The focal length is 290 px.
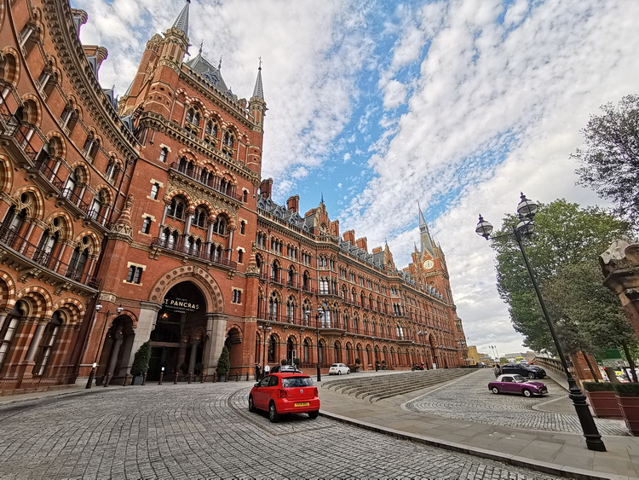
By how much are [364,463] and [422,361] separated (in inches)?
2378

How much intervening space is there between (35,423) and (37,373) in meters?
11.2

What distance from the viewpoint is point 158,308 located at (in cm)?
2208

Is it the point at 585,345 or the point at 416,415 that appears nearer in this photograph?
the point at 416,415

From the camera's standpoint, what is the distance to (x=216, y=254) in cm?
2759

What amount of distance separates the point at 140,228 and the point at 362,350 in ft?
110

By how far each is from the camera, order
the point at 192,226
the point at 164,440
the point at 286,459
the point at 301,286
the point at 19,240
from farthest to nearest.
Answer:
1. the point at 301,286
2. the point at 192,226
3. the point at 19,240
4. the point at 164,440
5. the point at 286,459

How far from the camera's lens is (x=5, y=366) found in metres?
13.8

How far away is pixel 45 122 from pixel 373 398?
2340cm

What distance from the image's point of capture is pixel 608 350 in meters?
20.7

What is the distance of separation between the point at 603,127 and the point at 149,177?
99.8ft

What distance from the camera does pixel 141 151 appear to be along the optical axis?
24.5 meters

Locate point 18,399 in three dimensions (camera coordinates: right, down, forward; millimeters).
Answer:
(-12268, 6489, 11727)

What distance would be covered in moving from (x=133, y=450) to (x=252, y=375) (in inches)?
849

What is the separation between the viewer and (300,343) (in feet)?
109

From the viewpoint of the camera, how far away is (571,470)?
481cm

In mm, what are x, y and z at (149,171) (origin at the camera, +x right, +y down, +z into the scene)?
(-14428, -5786, 24438)

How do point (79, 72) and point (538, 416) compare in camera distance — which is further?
point (79, 72)

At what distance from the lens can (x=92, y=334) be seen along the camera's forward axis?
18109 mm

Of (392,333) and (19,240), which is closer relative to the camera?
(19,240)

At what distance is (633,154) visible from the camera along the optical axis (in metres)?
14.1

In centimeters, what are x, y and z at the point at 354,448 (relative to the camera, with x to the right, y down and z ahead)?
(78, 467, 647)

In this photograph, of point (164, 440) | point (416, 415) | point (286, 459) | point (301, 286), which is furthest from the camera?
point (301, 286)
